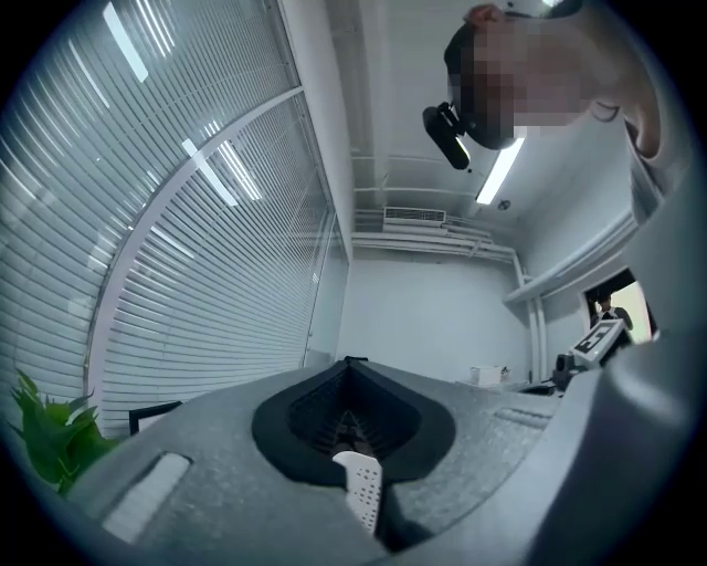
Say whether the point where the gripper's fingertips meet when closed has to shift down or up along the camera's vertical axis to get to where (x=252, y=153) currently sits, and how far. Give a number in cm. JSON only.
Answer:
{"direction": "up", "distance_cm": 54.8}

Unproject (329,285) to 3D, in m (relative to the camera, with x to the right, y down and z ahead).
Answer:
(-0.228, 0.034, 1.649)

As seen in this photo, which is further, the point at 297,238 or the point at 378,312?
the point at 378,312

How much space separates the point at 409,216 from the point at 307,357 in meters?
2.153

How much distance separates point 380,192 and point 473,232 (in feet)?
5.406

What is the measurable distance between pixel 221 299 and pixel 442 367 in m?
2.687

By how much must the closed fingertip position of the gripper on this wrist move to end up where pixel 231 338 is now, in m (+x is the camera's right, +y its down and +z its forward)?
(-0.437, 0.147, 0.387)

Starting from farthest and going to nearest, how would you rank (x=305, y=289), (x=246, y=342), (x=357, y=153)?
(x=357, y=153) > (x=305, y=289) > (x=246, y=342)

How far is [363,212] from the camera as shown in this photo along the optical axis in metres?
2.635

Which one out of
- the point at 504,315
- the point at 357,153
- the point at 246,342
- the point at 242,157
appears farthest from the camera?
the point at 504,315

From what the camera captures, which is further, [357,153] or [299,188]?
[357,153]

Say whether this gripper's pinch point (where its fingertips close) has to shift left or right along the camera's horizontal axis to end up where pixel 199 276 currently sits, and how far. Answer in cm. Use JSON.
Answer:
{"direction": "left", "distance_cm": 43.9}

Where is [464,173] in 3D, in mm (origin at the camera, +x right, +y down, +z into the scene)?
(1599, -1566, 1859)

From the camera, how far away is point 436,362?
2158mm

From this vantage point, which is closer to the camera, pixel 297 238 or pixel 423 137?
pixel 297 238

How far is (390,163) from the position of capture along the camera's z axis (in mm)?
2004

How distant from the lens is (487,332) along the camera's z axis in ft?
7.248

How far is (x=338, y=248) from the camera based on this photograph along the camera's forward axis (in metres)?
1.878

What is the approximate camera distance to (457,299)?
2.478 metres

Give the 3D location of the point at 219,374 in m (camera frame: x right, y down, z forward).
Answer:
(-0.448, 0.309, 0.428)

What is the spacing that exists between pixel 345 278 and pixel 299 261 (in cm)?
142.8

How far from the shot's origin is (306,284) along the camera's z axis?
1.117 meters

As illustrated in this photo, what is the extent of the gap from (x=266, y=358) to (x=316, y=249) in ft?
2.743

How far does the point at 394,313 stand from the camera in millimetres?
2495

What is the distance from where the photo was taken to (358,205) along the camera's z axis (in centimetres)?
276.1

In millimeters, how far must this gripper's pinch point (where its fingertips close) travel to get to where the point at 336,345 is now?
2193

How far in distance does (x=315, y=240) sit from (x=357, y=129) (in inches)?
68.17
